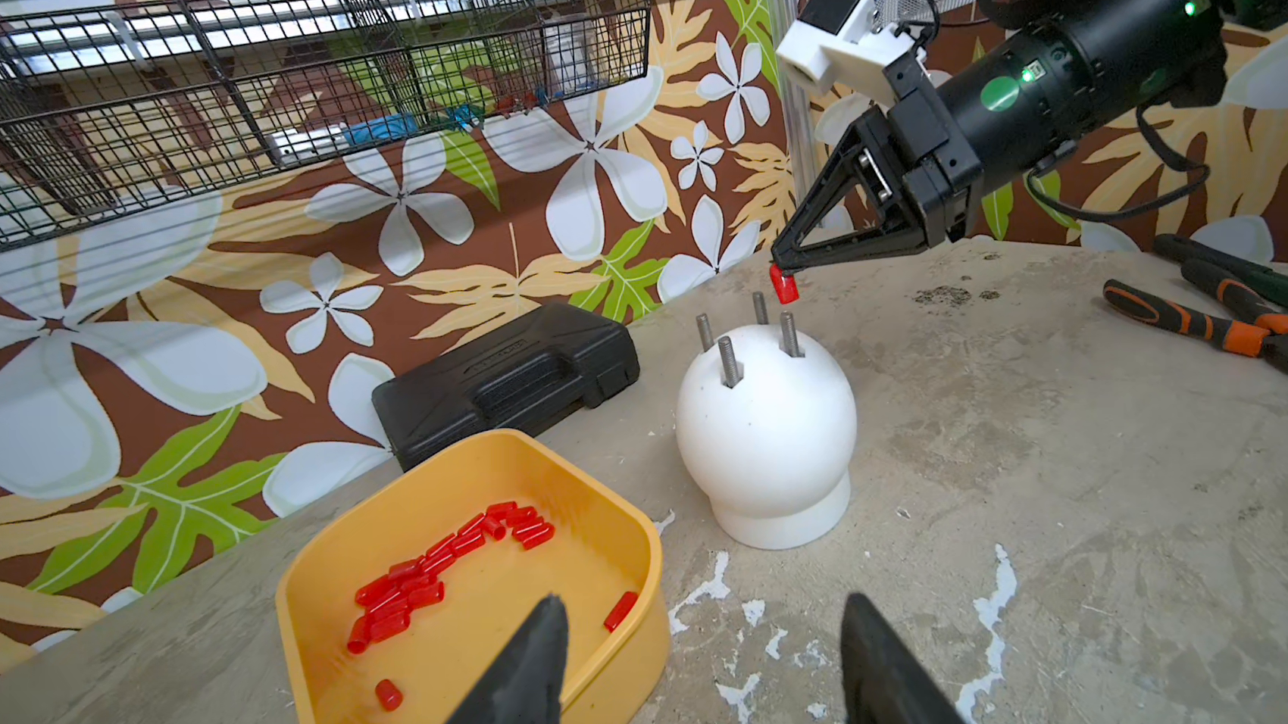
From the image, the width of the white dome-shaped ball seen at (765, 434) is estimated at 10.7 cm.
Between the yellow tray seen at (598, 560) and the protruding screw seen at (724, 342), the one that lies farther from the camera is the yellow tray.
